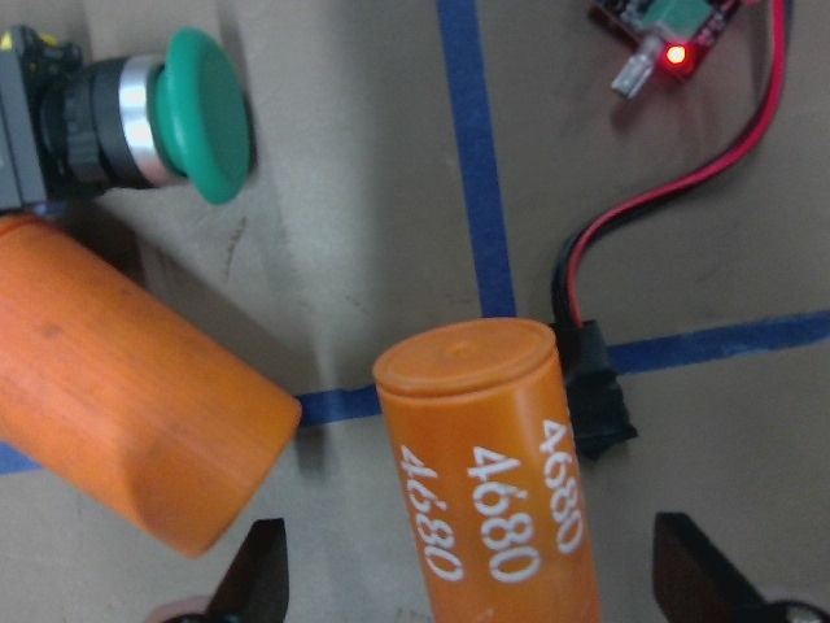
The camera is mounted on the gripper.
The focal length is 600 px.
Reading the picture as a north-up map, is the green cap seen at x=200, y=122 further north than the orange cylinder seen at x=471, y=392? yes
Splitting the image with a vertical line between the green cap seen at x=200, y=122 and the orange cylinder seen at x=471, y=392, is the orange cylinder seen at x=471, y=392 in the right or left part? right
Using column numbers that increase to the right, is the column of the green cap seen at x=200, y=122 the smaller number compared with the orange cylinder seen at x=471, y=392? yes
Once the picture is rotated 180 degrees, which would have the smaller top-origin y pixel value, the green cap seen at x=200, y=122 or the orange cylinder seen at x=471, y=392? the orange cylinder
